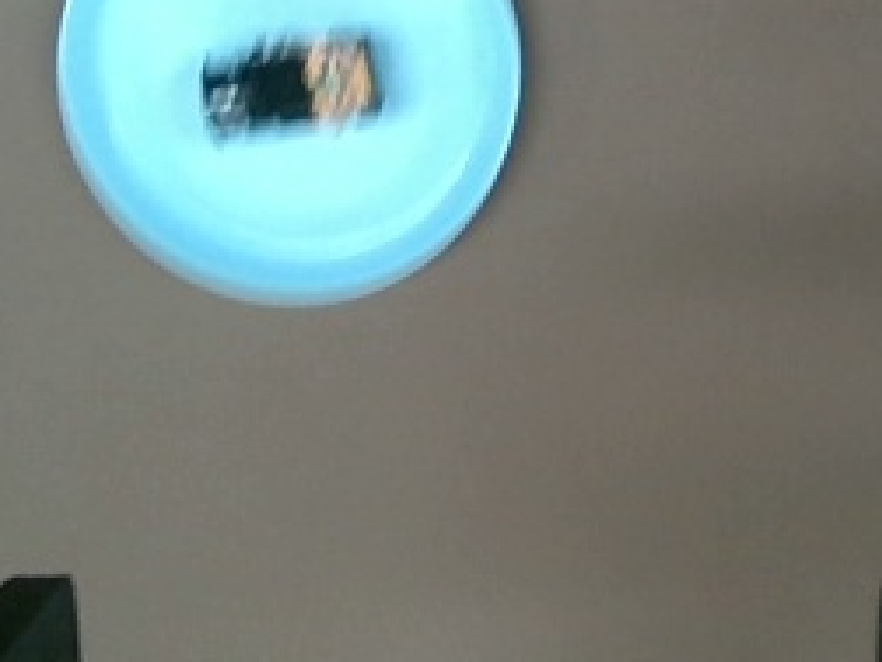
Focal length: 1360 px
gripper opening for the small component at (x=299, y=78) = 3.4 cm
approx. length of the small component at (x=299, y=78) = 7.0 cm
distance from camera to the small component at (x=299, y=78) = 54.9 cm
